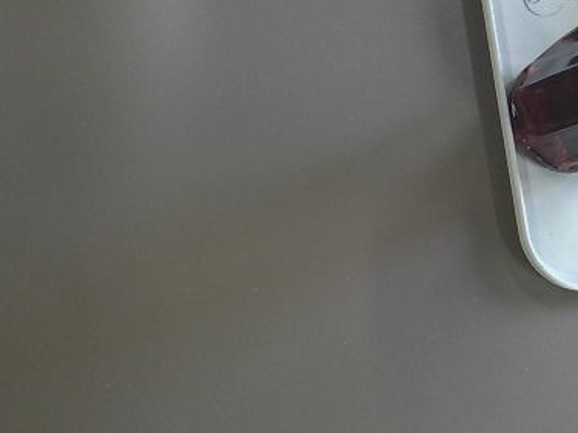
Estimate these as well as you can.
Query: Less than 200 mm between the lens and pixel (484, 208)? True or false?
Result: false
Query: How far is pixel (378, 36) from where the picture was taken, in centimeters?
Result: I'd say 38.4 cm.
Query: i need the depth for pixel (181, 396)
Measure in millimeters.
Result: Roughly 334 mm.
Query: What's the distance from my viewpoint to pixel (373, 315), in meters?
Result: Its depth is about 0.354 m.
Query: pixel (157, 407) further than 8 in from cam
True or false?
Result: true
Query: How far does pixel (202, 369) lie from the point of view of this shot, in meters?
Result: 0.338 m from the camera.
